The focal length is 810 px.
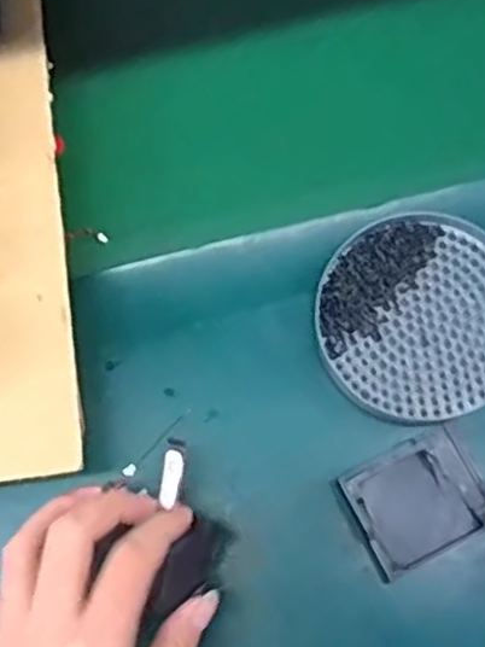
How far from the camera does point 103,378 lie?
1.484ft

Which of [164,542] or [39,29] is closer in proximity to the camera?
[164,542]

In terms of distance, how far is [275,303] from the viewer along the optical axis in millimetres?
458

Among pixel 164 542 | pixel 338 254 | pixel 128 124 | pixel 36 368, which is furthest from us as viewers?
pixel 128 124

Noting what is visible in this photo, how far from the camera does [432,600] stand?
1.364ft

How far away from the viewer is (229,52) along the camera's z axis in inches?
20.44

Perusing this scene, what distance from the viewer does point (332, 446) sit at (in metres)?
0.44

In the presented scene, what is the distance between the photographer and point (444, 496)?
426 mm

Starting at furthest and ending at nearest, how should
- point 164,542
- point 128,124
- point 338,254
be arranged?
point 128,124 → point 338,254 → point 164,542

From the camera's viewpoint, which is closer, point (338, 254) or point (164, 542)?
point (164, 542)

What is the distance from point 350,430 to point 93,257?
18.0 cm

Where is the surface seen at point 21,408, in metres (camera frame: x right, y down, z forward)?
(-0.110, 0.042, 0.401)

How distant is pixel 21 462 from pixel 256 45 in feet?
0.96

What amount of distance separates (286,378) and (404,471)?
82mm

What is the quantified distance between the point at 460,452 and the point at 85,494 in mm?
198

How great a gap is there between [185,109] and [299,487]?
241 millimetres

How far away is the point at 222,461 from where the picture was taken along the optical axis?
1.449ft

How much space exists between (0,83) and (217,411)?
0.706 ft

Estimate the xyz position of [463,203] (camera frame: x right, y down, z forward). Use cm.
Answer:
(12.3, -6.6, 45.8)

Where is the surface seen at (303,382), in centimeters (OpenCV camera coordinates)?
(3.4, 3.3, 44.9)

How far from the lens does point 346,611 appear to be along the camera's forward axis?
41.6 cm

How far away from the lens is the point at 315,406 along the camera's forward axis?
0.45 metres
